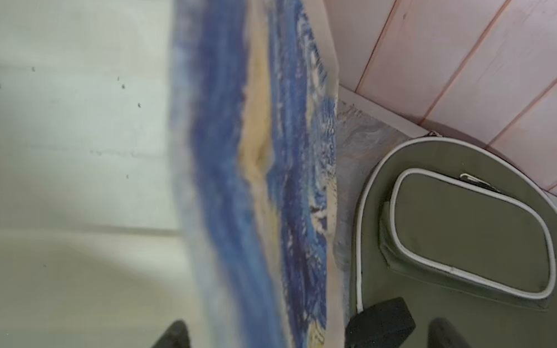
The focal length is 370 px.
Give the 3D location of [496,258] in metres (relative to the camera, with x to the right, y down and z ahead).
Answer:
(0.182, 0.065, 0.302)

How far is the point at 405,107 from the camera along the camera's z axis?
40.0 centimetres

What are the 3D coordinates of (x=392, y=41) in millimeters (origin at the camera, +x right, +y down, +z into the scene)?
(114, -124, 352)

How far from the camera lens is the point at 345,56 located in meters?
0.399

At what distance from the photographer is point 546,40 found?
0.884ft

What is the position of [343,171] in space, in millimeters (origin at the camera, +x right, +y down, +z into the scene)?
(61, -3, 342)

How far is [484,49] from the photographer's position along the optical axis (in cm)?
30.5

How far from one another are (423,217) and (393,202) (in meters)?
0.028

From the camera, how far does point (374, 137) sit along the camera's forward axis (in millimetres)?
356

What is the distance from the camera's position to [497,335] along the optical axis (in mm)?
293

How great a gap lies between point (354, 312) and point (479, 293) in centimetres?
10.6

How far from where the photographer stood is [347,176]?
1.118 ft

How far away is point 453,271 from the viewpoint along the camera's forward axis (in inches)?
11.57

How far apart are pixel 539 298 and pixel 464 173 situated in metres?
0.108

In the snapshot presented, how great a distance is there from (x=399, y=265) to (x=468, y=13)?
205 mm

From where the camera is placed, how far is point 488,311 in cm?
30.0
